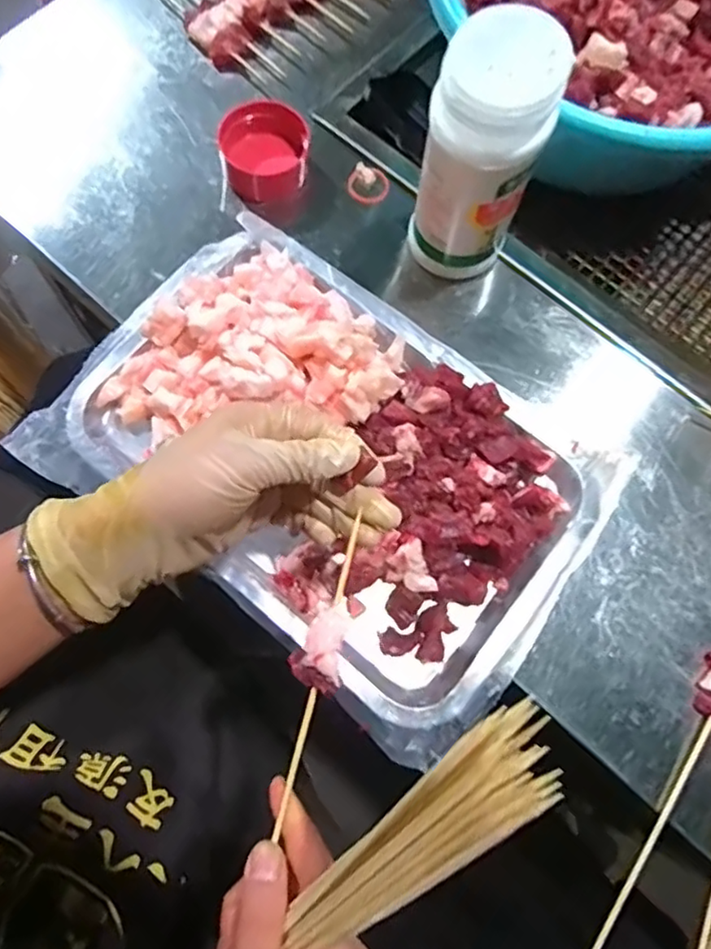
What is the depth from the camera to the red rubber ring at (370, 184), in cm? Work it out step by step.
Edges: (348, 175), (387, 195)
Physical size across the view ~ 3.3 cm
Size in the image = sqrt((387 - 348)**2 + (195 - 175)**2) = 44 px
Focal length ~ 620 px
Depth = focal length * physical size / size in the image = 620 * 3.3 / 44 = 46.5 cm
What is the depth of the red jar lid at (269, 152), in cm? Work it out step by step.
Edges: (263, 99), (263, 204)
Physical size across the view ~ 7.8 cm
Size in the image = 204 - 99 = 105 px
Depth = focal length * physical size / size in the image = 620 * 7.8 / 105 = 46.1 cm
